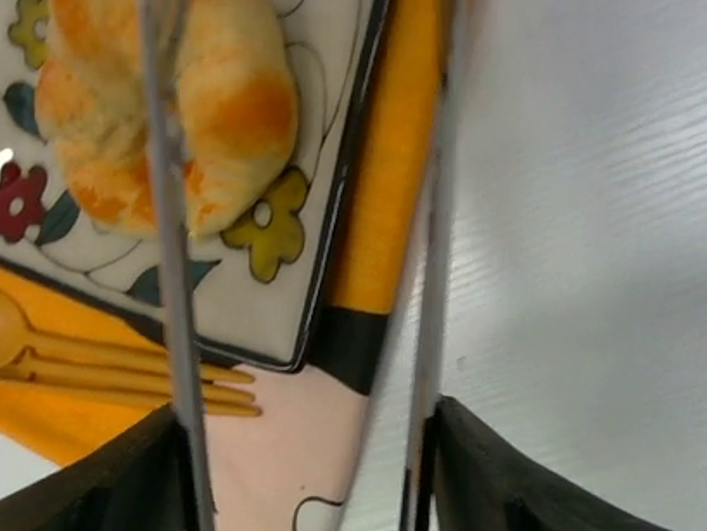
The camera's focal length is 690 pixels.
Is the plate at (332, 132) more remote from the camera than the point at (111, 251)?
nope
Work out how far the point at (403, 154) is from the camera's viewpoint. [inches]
approx. 10 in
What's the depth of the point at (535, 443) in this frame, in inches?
approx. 10 in
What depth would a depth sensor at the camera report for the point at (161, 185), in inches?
approx. 10 in
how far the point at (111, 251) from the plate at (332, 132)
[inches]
approx. 5 in
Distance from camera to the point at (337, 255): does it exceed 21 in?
nope
